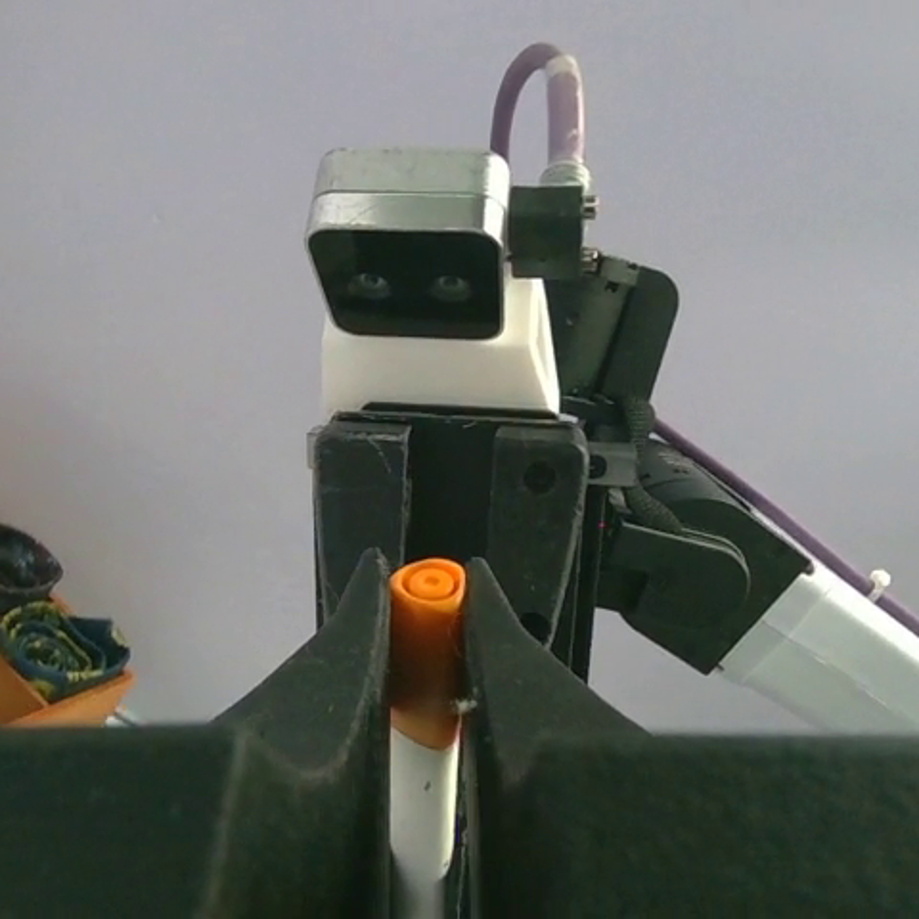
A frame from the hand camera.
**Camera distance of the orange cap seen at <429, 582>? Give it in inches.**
5.0 inches.

